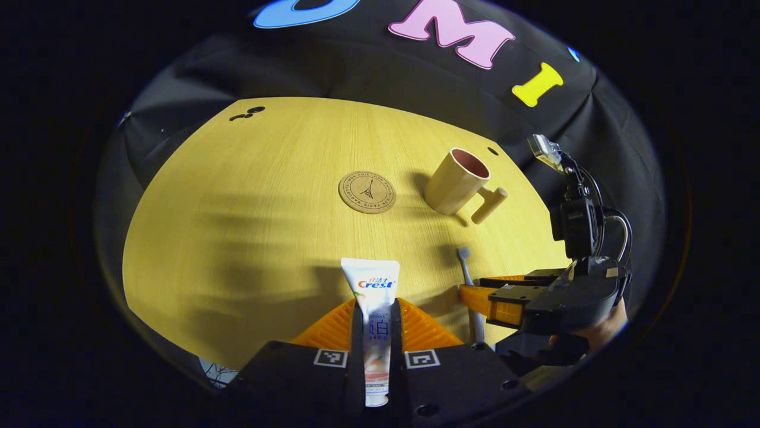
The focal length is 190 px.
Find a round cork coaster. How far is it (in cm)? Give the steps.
Location: (365, 189)
Edges: (339, 192), (395, 192)
Apparent size = 395 - 339 = 56 px
Actual size ≈ 8.9 cm
Depth = focal length · actual size / apparent size = 190 · 8.9 / 56 = 30.2 cm
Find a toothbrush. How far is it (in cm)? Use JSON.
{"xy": [476, 318], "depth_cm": 19.9}
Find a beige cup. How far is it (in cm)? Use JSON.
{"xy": [460, 177], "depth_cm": 24.1}
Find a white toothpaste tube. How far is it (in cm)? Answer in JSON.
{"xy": [370, 274], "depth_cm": 11.9}
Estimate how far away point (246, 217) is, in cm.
20.7
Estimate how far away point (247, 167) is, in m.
0.251
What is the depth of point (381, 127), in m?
0.444
